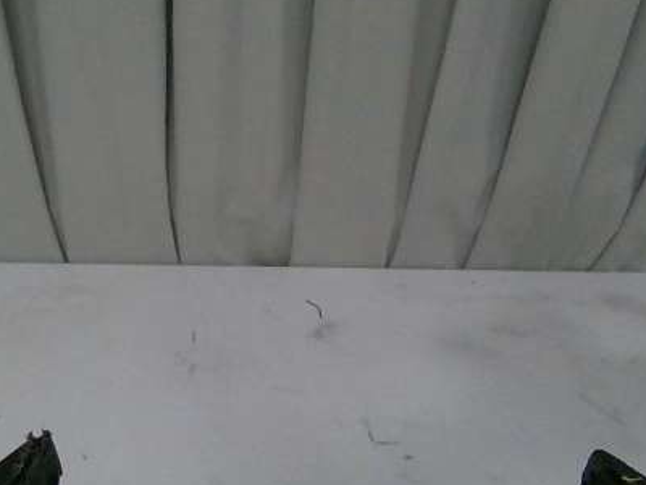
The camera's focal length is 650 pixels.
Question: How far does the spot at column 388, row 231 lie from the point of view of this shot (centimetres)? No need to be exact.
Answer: Roughly 69 centimetres.

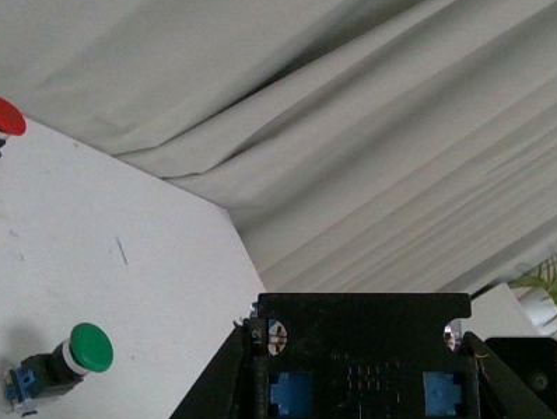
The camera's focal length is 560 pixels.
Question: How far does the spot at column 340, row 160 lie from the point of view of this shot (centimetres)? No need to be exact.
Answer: Roughly 97 centimetres.

